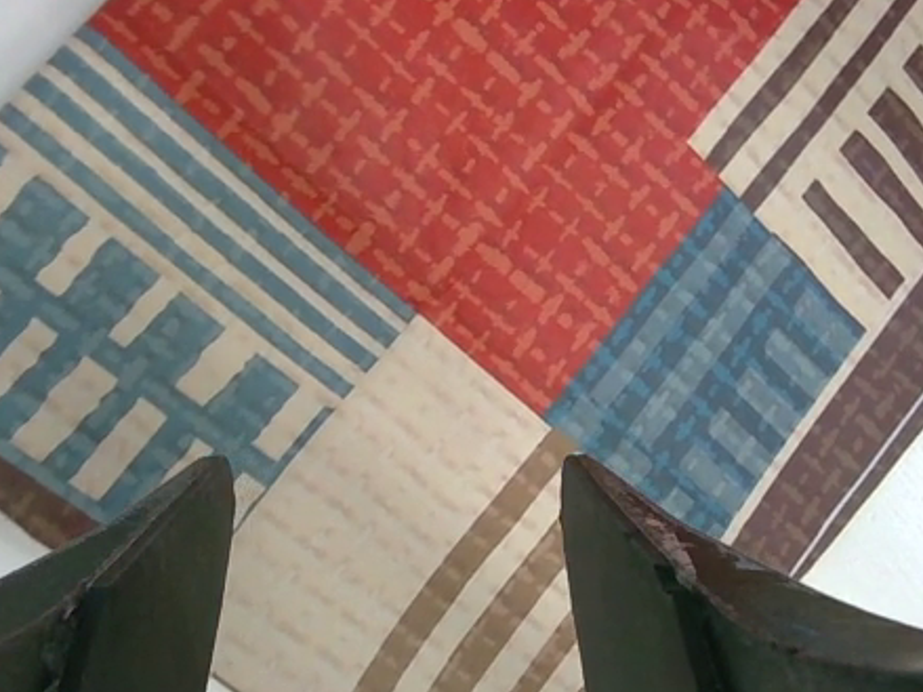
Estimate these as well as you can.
> Along the line the hand is pointing, how far ahead of the fingertips does the placemat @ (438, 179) lie in centimeters? Tell me briefly.
13.0 cm from the fingertips.
> Does the end effector have to travel left to line up with the placemat? (Y/N)
N.
